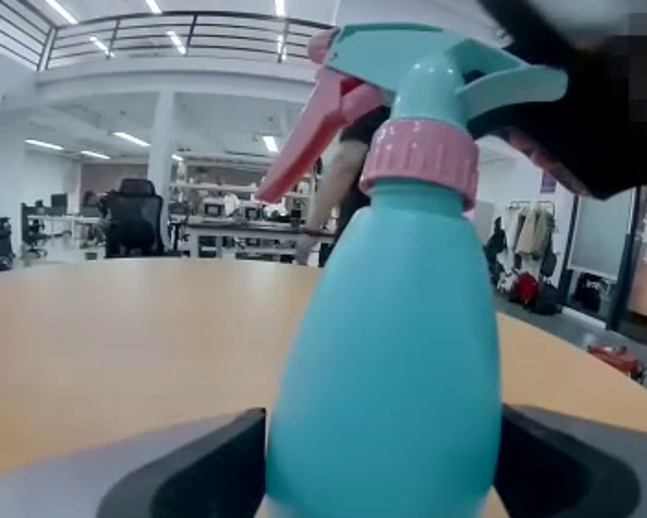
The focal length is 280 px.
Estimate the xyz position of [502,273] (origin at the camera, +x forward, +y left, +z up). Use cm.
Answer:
(342.4, -251.7, -19.0)

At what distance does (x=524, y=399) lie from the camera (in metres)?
0.183

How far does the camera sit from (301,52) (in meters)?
3.332

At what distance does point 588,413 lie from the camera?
0.148 meters

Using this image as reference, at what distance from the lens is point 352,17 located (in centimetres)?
257.1

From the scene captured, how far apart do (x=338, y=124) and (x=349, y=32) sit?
4.3cm

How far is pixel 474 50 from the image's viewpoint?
0.080 meters

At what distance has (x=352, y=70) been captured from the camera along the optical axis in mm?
96

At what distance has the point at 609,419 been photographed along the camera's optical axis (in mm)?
135

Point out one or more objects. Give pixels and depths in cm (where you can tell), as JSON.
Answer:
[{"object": "pink trigger", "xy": [303, 144], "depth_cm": 10.9}, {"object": "pink collar", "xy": [417, 155]}]

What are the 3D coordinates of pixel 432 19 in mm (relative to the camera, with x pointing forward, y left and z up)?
(2593, -1166, 2905)

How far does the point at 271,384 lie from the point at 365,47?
0.223 m

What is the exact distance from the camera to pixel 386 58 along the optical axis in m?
0.090
